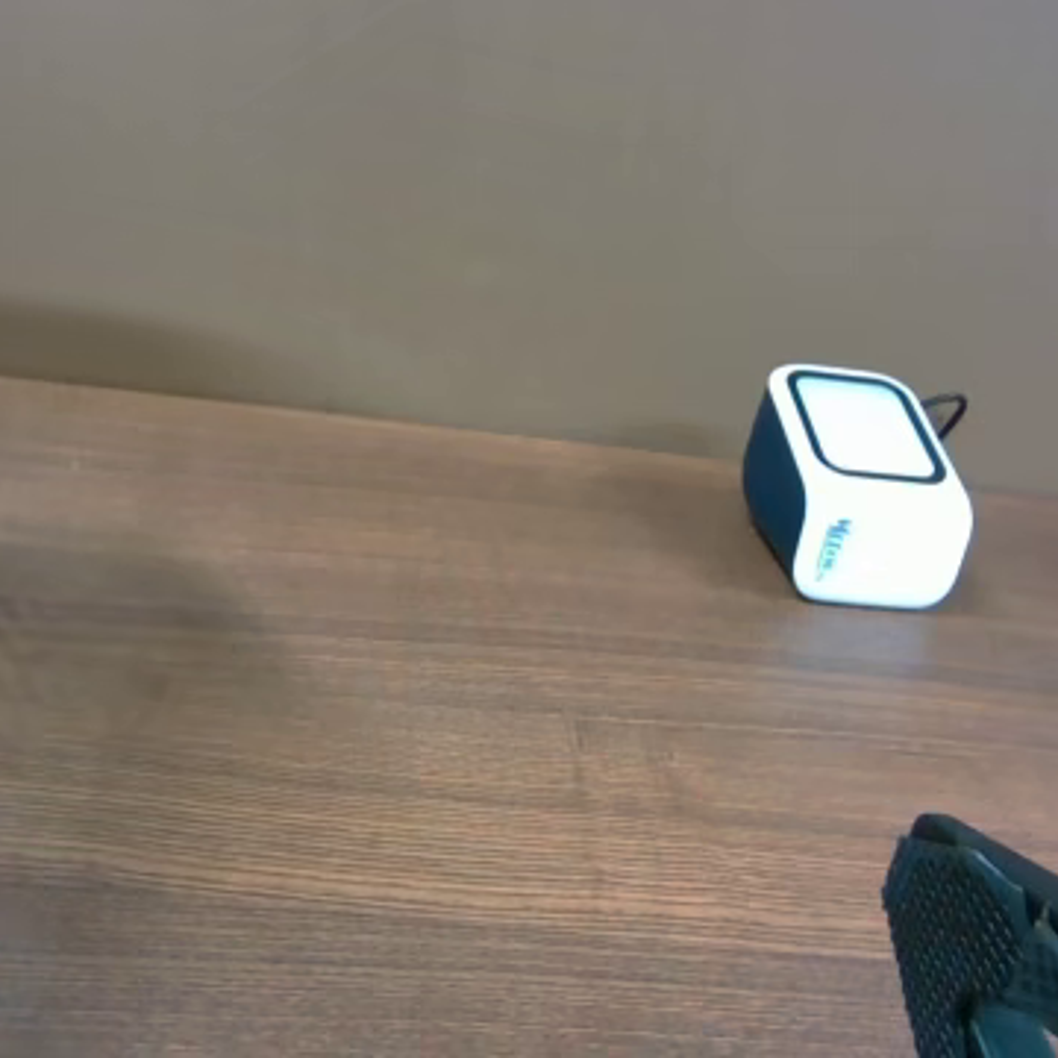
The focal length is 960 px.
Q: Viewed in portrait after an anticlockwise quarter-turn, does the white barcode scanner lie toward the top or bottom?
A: Top
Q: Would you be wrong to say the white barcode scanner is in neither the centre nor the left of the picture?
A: No
